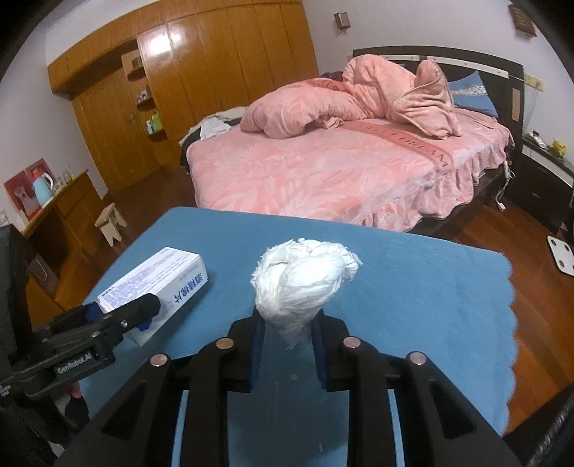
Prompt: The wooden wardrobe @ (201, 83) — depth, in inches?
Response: Close to 80.1 in.

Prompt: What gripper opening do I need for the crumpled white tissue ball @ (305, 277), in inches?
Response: Around 1.9 in across.

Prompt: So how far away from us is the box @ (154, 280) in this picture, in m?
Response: I'd estimate 0.165 m.

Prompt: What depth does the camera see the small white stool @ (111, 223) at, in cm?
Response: 140.2 cm, roughly.

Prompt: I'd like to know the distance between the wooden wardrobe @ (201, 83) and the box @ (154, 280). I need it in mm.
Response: About 2931 mm apart.

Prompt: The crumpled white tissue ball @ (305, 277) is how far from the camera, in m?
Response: Looks like 0.092 m.

